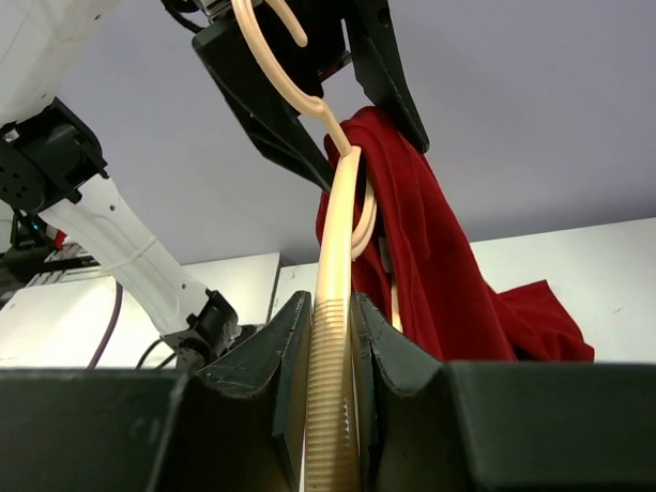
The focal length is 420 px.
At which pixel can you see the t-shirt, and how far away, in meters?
[430, 264], 0.253 meters

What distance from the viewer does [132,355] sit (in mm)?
686

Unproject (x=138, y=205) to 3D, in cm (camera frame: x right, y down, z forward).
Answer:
(-35.0, -7.4, 77.8)

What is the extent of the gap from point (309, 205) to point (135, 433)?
0.74 metres

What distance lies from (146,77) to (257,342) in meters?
0.66

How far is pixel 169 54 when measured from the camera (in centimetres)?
61.5

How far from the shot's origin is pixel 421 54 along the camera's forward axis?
60.2 centimetres

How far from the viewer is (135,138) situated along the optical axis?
698 mm

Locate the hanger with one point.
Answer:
[336,415]

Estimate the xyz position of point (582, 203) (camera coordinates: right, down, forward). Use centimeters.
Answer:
(45.3, -7.5, 73.9)

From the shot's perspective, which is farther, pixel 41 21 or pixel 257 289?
pixel 257 289

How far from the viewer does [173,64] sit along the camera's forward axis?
2.044 feet

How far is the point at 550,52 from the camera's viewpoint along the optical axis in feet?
1.95

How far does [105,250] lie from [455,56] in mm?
528

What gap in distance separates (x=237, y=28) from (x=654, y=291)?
0.66 meters

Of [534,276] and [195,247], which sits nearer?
[534,276]

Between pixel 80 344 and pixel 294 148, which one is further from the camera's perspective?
pixel 80 344

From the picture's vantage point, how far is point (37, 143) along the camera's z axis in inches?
14.80

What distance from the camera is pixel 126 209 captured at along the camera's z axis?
1.485 feet
